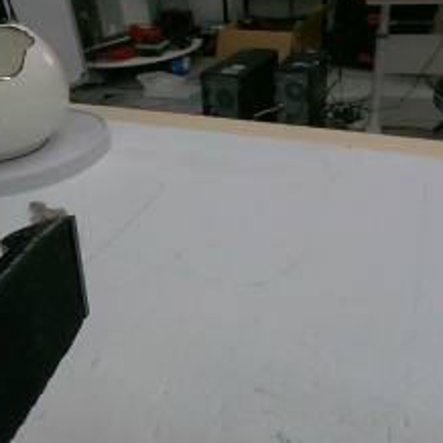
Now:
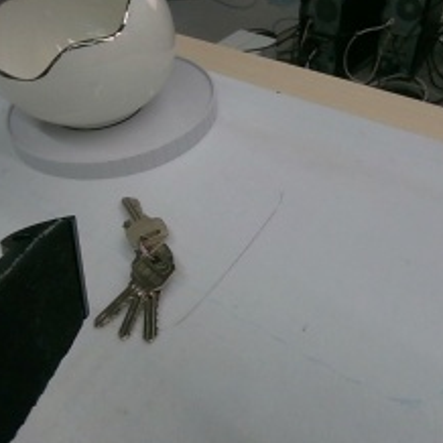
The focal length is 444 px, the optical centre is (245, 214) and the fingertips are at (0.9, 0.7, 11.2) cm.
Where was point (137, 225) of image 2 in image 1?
[41, 214]
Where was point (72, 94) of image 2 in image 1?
out of view
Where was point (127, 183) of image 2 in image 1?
[33, 194]
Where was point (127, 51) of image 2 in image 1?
[27, 91]
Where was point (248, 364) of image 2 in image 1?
[134, 284]
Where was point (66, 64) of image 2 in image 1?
out of view
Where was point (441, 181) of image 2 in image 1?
[285, 160]
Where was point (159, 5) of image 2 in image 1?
[54, 63]
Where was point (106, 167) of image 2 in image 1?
[14, 183]
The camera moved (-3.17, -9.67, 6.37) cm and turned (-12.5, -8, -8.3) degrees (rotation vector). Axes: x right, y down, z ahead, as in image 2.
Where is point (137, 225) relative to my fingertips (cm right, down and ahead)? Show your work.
In image 1: (41, 214)
Lens distortion: small
With the camera's turn undone = (41, 214) rotated by (12.5, 8, 8.3) degrees = (116, 94)
Parallax in y = 94 - 225 = -131 px
Pixels from centre = 94 - 214 = -120 px
Depth = (focal length · move down - pixels from centre · move ahead) / parallax = (444 · (-9.67) - (-120) · 6.37) / (-131) = (-4293.48 - (-764.4)) / (-131) = -3529.08 / (-131) = 26.9 cm
Right of the camera = (x - centre x) · depth / focal length = (137 - 245) · 26.9 / 444 = -6.5 cm
Down from the camera = (y - centre y) · depth / focal length = (225 - 214) · 26.9 / 444 = 0.7 cm
From the fingertips = (right, down, depth) - fingertips = (-6.5, 0.7, 26.9) - (0.9, 0.7, 11.2) = (-7.4, 0.0, 15.7) cm
Between the fingers? no
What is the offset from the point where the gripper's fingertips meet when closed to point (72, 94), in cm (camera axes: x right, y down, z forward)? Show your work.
In image 1: out of view, so can't triangulate
Estimated depth ≈ 28.1 cm
Right of the camera ≈ -11.1 cm
Down from the camera ≈ -7.7 cm
From the fingertips = (right, down, depth) - fingertips = (-11.1, -7.7, 28.1) - (0.9, 0.7, 11.2) = (-12.0, -8.4, 16.9) cm
Between the fingers? no
